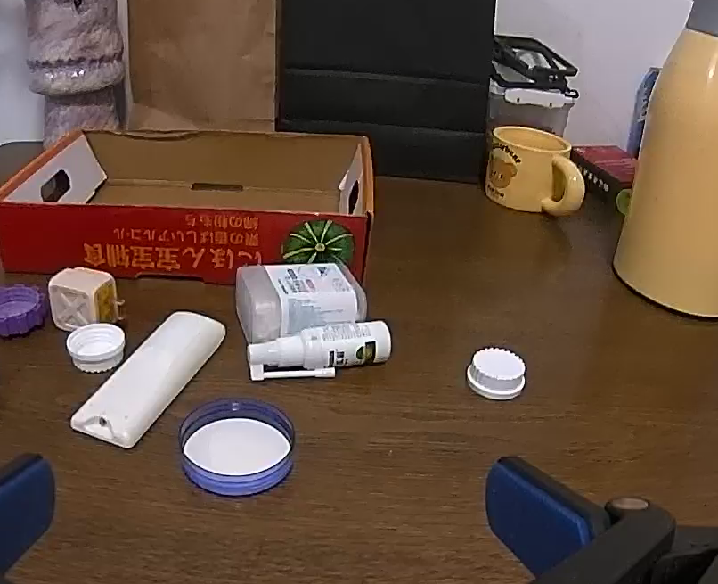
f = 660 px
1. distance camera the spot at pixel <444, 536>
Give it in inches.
About 13.2 in from the camera.
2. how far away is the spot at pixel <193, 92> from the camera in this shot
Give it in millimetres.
I'd say 818 mm.
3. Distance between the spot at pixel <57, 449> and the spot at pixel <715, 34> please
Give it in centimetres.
My estimate is 59.7 cm.
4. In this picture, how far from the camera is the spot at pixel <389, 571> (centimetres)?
I'd estimate 31.3 cm.
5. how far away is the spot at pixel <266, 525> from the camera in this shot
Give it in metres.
It's roughly 0.332 m from the lens.
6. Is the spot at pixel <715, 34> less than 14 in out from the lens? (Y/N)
N
